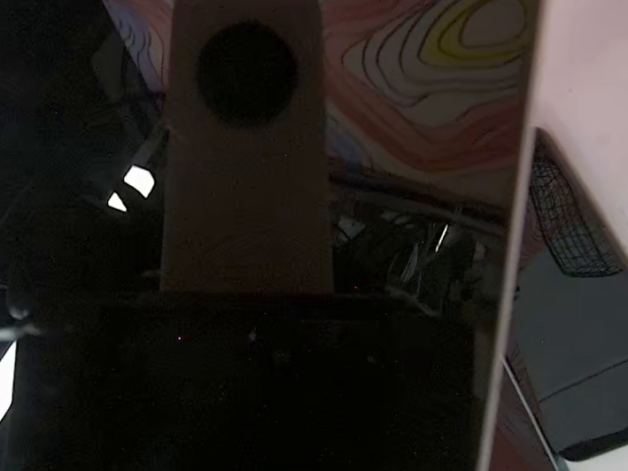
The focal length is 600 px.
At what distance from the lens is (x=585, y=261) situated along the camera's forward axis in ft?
1.007

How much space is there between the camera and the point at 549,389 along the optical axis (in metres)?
0.315

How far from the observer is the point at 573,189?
1.042 feet

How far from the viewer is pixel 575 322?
1.011 feet

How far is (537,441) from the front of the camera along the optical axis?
317mm

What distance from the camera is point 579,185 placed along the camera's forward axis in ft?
1.047
